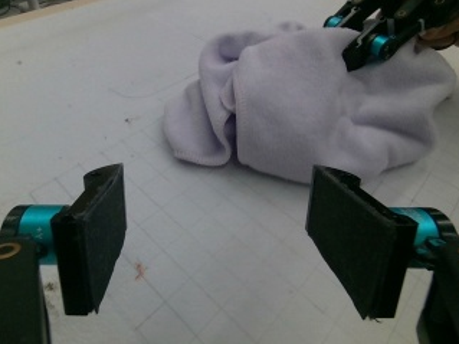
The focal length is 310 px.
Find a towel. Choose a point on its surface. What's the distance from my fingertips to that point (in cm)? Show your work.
Where the fingertips would meet: at (213, 192), depth ≈ 11.4 cm
Towel: at (314, 107), depth ≈ 20.4 cm
Forward = object depth - fingertip depth = 20.4 - 11.4 = 9.0 cm
Right of the fingertips ≈ 7.3 cm
Down from the fingertips ≈ -4.9 cm
Distance = √(forward² + right² + down²) = √(9.0² + 7.3² + (-4.9)²) = 12.6 cm
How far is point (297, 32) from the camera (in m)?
0.227
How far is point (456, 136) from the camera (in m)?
0.282
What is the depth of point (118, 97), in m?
0.293
